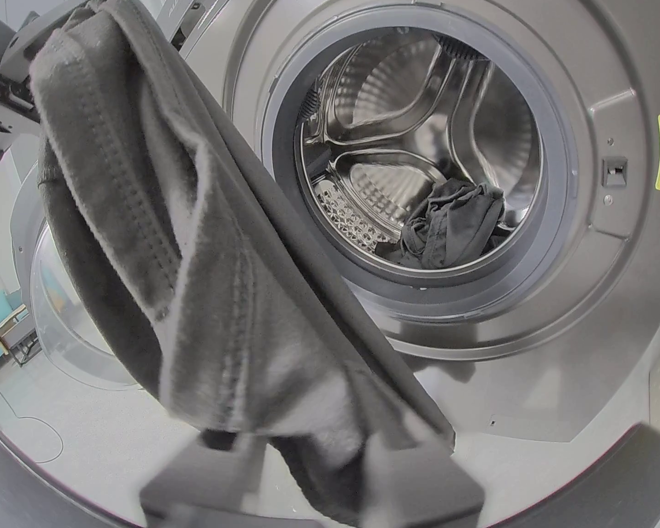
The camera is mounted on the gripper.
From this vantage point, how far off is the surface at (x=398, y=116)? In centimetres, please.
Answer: That's 41.5 centimetres.
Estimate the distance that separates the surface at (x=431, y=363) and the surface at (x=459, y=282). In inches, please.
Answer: My estimate is 4.8 inches.
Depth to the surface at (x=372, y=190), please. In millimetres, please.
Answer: About 560 millimetres from the camera.
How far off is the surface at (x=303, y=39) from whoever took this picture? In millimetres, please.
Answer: Maybe 159 millimetres.
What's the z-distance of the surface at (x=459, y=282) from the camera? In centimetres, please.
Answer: Roughly 29.0 centimetres from the viewpoint.
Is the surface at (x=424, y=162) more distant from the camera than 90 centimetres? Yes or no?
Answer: no
